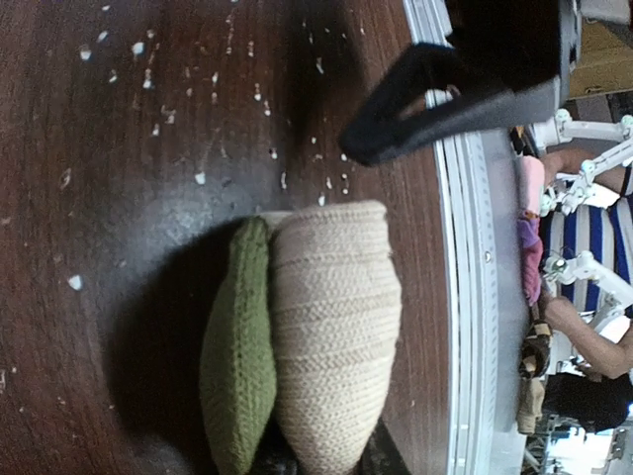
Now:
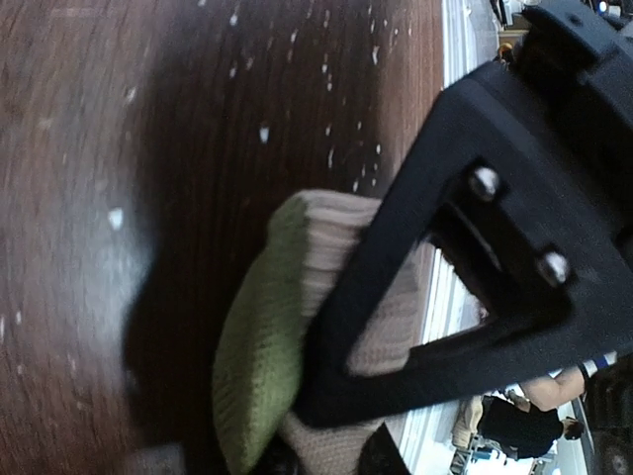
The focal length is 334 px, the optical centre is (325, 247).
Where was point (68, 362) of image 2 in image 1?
[59, 401]
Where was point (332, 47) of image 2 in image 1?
[264, 73]
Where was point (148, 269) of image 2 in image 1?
[112, 318]
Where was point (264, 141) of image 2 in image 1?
[202, 183]
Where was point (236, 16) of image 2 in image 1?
[150, 80]
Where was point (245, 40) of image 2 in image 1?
[163, 98]
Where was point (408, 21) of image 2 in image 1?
[358, 20]
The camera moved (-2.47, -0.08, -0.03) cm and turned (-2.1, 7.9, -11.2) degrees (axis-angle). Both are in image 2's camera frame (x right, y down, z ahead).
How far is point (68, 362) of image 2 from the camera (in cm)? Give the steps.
Same point in image 1: (59, 401)
Lens distortion: too large to triangulate
Estimated depth ≈ 4.3 cm
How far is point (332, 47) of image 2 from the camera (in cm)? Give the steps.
Same point in image 1: (264, 73)
Lens distortion: too large to triangulate
Estimated depth ≈ 9.7 cm
